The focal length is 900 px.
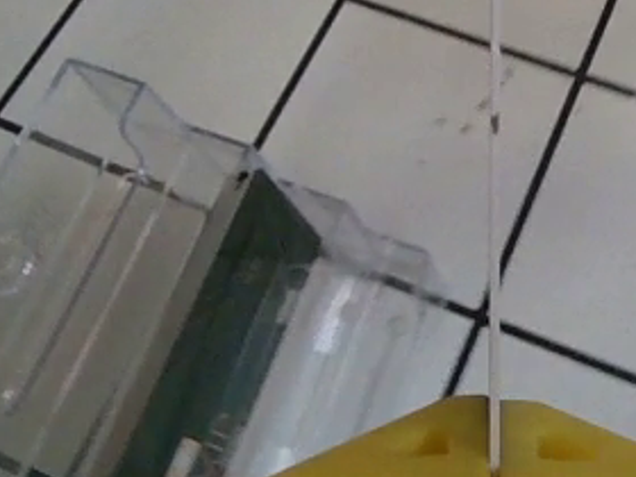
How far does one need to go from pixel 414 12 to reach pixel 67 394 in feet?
0.597

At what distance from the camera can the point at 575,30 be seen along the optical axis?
33.0cm

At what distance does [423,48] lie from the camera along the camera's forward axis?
1.109ft

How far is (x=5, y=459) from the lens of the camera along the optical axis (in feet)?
1.019

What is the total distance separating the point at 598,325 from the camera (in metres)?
0.291

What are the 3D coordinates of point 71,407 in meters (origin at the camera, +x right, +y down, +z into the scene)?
(-0.077, 0.053, 0.312)

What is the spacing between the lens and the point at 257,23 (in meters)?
0.354

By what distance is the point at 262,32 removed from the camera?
353mm

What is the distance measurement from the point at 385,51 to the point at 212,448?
0.160 meters

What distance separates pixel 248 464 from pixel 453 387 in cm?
6.6

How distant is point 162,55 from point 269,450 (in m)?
0.157

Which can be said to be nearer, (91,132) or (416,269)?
(416,269)

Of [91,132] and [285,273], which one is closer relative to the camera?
[285,273]

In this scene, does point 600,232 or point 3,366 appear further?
point 3,366

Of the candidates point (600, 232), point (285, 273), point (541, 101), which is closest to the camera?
point (285, 273)

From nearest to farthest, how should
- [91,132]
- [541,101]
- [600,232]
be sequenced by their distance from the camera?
[600,232] → [541,101] → [91,132]

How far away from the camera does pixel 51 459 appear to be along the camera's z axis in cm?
30.8

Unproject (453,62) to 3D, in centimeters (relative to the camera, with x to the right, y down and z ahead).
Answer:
(5.1, -6.6, 33.4)

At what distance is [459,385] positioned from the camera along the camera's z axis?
29.2 cm

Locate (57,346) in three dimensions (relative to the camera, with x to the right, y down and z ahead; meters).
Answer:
(-0.084, 0.034, 0.319)

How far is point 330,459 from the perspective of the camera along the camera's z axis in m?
0.082

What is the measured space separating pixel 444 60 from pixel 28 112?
0.158 metres

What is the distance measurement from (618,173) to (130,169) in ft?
0.576
